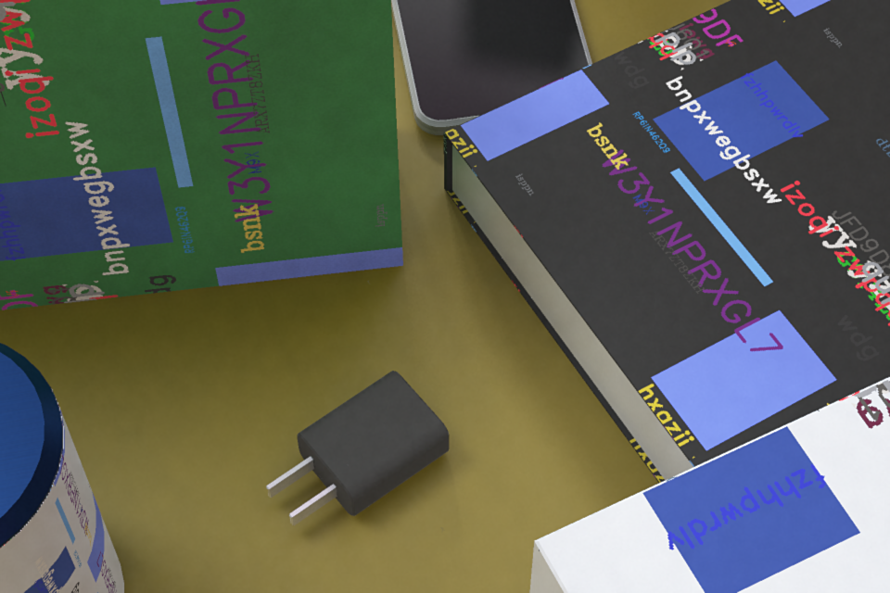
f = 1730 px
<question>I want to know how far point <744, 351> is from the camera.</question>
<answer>55.5 cm</answer>
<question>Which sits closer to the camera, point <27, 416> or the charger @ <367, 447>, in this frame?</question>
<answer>point <27, 416></answer>
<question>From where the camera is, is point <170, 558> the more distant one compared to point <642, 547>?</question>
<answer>yes</answer>
